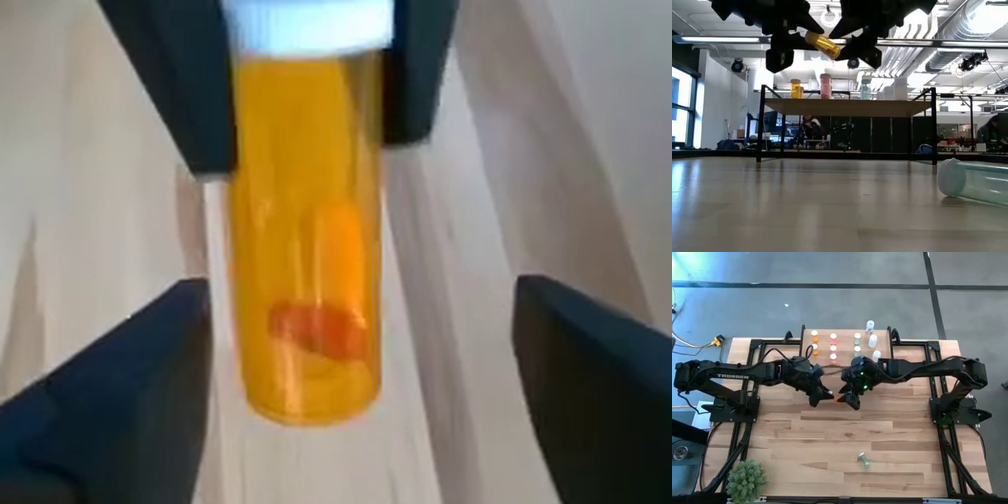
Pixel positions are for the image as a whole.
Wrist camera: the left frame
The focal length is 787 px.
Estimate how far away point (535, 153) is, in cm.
31.7
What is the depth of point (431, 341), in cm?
30.5
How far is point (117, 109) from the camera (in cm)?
42.4
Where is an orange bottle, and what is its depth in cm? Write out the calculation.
Position in the image: (310, 232)
Edge pixels: (228, 204), (380, 204)
Size in the image = 380 - 228 = 152 px
Physical size ≈ 1.9 cm
Distance = focal length × physical size / size in the image = 787 × 1.9 / 152 = 9.8 cm
